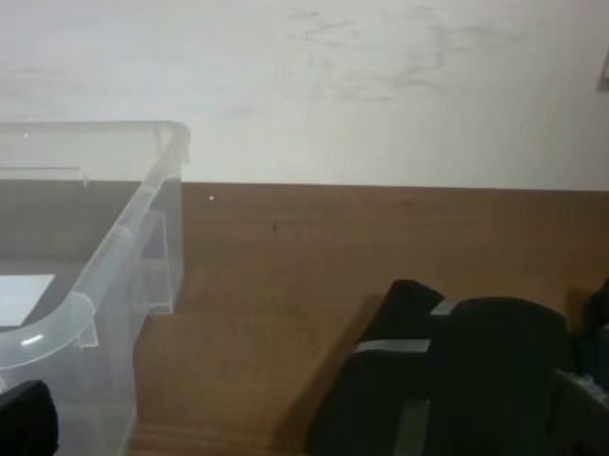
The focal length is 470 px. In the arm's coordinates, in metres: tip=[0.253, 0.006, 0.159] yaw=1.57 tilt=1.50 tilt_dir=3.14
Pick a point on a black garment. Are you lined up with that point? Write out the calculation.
Black garment: at (475, 380)
Where the gripper would land if lowered vertically: below the picture
Error right in the picture ≈ 0.107 m
Error up in the picture ≈ 0.123 m
Picture right, in the arm's axes = (cos(yaw), sin(yaw)) = (cos(1.57), sin(1.57)) = (0.001, 1.000)
Picture up, in the arm's axes = (-sin(yaw), cos(yaw)) = (-1.000, 0.001)
Move = error right × picture right + error up × picture up = 0.107 × (0.001, 1.000) + 0.123 × (-1.000, 0.001) = (-0.123, 0.107) m
New position = tip + move = (0.253, 0.006) + (-0.123, 0.107) = (0.130, 0.113) m
Distance to move = √((-0.123)² + 0.107²) = 0.163 m
Lined up (within 0.02 m)? 0.163 ≥ 0.02, so no
